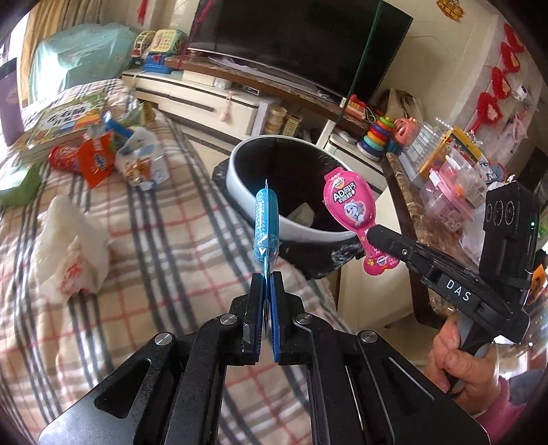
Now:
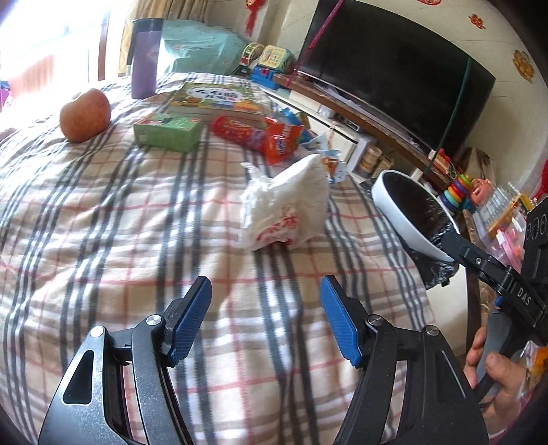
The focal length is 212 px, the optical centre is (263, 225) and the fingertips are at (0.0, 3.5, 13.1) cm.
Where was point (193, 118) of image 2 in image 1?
[31, 162]
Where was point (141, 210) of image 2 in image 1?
[1, 283]
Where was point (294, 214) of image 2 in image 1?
[75, 262]
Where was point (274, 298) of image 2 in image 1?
[86, 349]
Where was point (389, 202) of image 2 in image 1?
[237, 185]
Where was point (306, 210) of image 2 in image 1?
[84, 253]
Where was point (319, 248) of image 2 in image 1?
[129, 280]
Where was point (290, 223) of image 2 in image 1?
[74, 272]
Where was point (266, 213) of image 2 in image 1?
[50, 269]
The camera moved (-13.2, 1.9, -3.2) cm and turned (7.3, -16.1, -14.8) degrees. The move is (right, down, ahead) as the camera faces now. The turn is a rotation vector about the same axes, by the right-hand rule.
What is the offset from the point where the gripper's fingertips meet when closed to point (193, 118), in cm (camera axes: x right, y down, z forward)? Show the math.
Match in image 1: (31, 162)
Lens distortion: too large to triangulate
Depth by eye ≈ 24.8 cm
Right of the camera ≈ -9.5 cm
Down from the camera ≈ -14.3 cm
From the fingertips = (right, down, depth) − fingertips = (-9.5, -14.3, 24.8) − (0.0, 3.5, 13.1) = (-9.5, -17.8, 11.7) cm
Between the fingers? no
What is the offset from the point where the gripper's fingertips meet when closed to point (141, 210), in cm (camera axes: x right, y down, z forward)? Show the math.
Match in image 1: (1, 283)
Lens distortion: too large to triangulate
Depth by eye ≈ 17.0 cm
Right of the camera ≈ -11.2 cm
Down from the camera ≈ -1.4 cm
From the fingertips = (right, down, depth) − fingertips = (-11.2, -1.4, 17.0) − (0.0, 3.5, 13.1) = (-11.2, -4.9, 3.9) cm
Between the fingers? no
